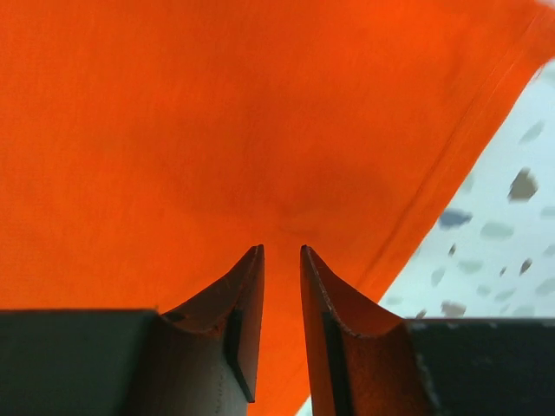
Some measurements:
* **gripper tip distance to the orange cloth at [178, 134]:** 7 centimetres.
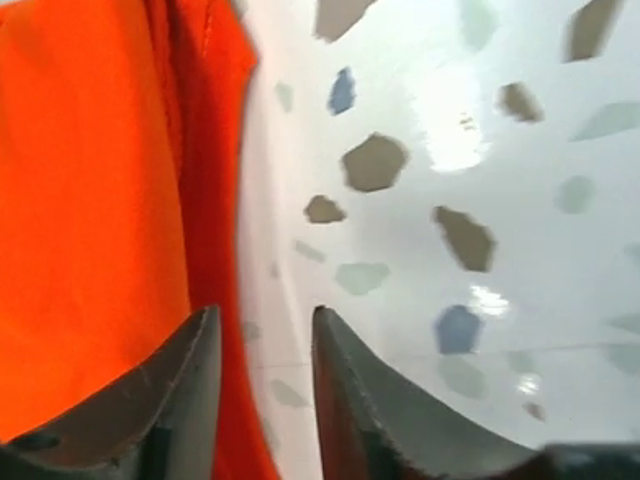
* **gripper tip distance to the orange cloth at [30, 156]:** 10 centimetres.
